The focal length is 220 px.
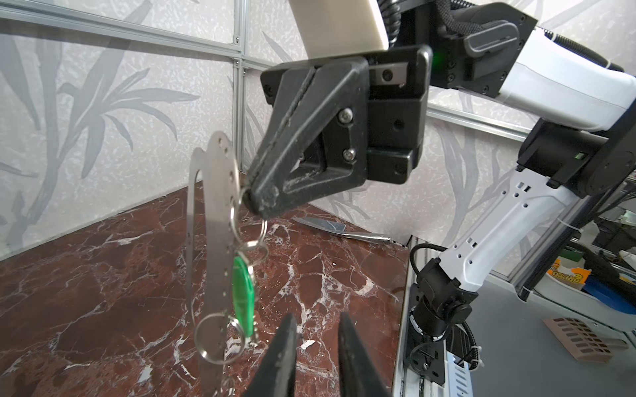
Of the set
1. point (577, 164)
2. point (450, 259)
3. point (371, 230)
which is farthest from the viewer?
point (371, 230)

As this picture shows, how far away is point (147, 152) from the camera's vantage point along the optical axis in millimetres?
621

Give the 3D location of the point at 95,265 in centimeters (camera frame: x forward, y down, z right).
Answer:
(44.1, 12.6, -43.8)

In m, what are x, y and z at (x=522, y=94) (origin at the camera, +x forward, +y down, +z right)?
(0.221, -0.096, 0.204)

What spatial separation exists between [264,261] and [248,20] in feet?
2.34

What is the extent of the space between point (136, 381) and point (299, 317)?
253mm

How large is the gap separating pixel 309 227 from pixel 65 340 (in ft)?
1.66

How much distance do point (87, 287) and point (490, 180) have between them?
926 millimetres

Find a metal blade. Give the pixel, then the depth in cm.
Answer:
(340, 228), 68.4 cm

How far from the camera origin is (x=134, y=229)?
0.53 m

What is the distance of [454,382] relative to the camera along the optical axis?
1.291 feet

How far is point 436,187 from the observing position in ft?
2.17

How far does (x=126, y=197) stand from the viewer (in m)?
0.61

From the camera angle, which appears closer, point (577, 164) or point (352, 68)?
point (352, 68)

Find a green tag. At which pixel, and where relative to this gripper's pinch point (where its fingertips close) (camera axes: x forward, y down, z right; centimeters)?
(242, 299), offset (0.3, -0.9, -3.2)

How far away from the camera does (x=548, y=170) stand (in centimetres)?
30.7

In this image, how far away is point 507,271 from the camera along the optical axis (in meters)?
0.66

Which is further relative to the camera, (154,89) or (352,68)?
(154,89)

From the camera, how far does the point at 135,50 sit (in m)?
0.52
